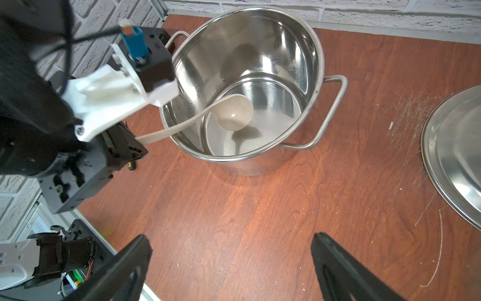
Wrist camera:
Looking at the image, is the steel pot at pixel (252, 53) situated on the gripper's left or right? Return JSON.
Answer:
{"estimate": "right"}
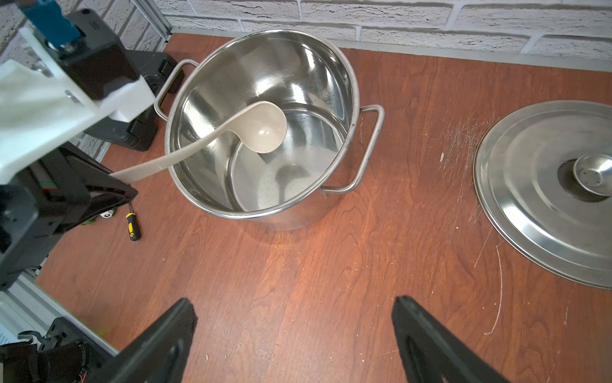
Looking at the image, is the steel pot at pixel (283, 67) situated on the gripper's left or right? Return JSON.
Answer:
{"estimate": "left"}
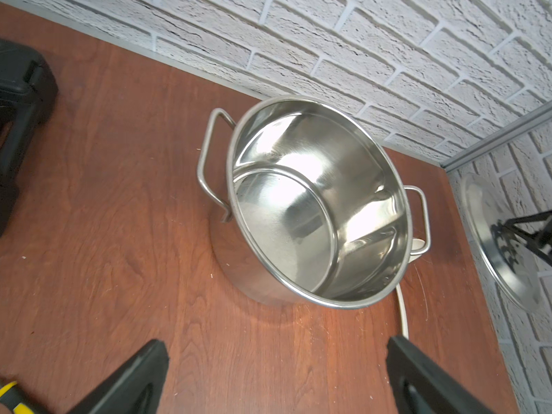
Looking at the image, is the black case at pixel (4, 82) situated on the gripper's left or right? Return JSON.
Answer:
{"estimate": "left"}
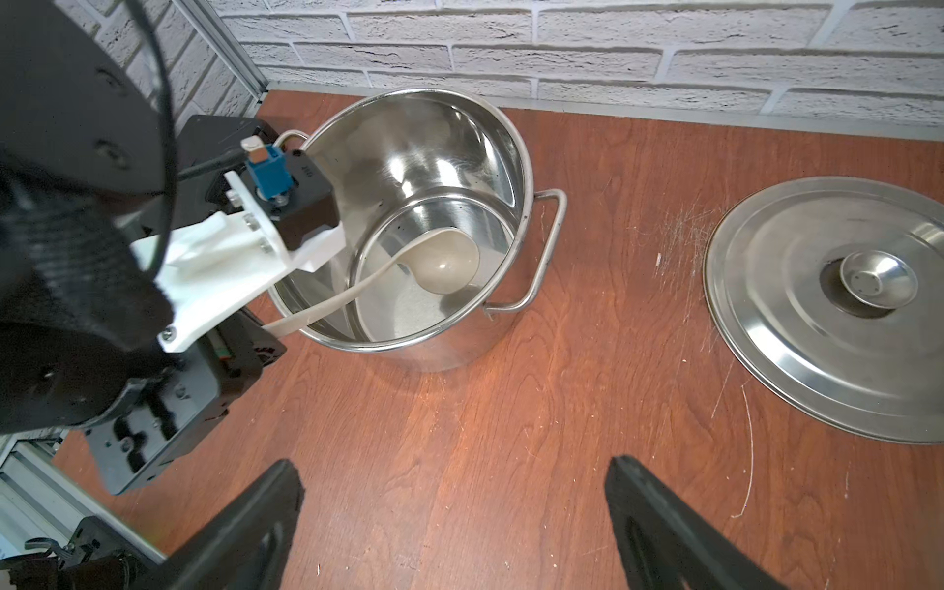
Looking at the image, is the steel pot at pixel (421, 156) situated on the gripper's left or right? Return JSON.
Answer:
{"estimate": "left"}
